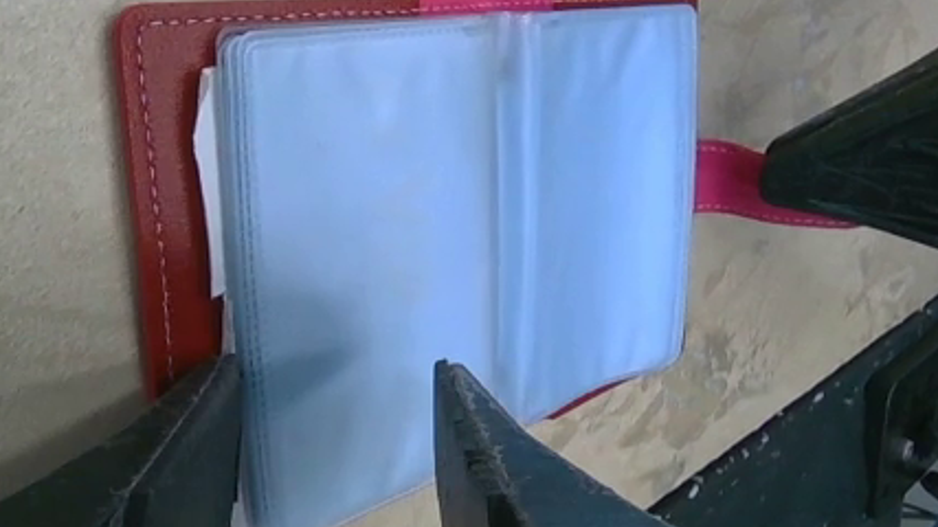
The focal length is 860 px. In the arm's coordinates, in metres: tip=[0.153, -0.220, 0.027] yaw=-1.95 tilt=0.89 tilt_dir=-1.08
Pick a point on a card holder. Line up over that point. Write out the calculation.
Card holder: pixel (451, 187)
Where the gripper would land: (306, 366)
Offset right in the picture ≈ 0.033 m
Offset up in the picture ≈ 0.029 m
Picture right, in the arm's axes = (cos(yaw), sin(yaw)) = (cos(-1.95), sin(-1.95)) = (-0.370, -0.929)
Picture up, in the arm's axes = (-sin(yaw), cos(yaw)) = (0.929, -0.370)
Move = offset right × picture right + offset up × picture up = 0.033 × (-0.370, -0.929) + 0.029 × (0.929, -0.370) = (0.015, -0.041) m
New position = tip + move = (0.153, -0.220) + (0.015, -0.041) = (0.168, -0.261) m
Distance to move = √(0.015² + (-0.041)²) = 0.044 m
Lined up before moving (within 0.02 m)? 0.044 ≥ 0.02, so no
